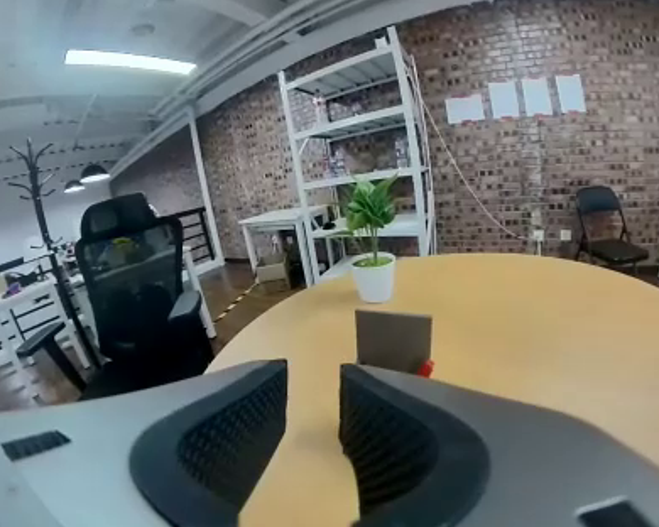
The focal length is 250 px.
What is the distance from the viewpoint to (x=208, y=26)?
183.4 centimetres

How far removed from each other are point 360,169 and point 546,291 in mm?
2077

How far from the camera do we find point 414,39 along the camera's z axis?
5.435 feet

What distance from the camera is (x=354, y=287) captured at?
70.2cm

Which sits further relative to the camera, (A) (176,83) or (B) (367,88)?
(A) (176,83)

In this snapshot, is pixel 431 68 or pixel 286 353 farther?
pixel 431 68

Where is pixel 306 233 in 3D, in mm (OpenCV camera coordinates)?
(-195, -252, 2161)

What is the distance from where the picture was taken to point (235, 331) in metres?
1.896

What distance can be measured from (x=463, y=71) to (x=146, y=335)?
8.808 feet

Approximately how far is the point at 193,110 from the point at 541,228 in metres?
4.402

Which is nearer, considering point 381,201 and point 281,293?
point 381,201

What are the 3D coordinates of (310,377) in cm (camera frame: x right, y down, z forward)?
(-3.0, 18.6, 40.0)

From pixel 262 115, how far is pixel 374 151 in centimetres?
146.3

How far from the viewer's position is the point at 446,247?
7.086ft

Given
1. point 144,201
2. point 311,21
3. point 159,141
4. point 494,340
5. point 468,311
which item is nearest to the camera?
point 494,340

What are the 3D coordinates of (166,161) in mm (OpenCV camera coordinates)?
(-2915, -1801, 3846)

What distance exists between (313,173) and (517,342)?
2491 mm

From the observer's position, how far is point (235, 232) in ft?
11.505

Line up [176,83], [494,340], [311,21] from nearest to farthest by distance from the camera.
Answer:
[494,340] → [311,21] → [176,83]

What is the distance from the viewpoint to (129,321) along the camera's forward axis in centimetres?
88.9

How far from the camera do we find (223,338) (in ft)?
6.015

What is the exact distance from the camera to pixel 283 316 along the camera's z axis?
60.6 cm

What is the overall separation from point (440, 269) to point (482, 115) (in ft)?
5.714
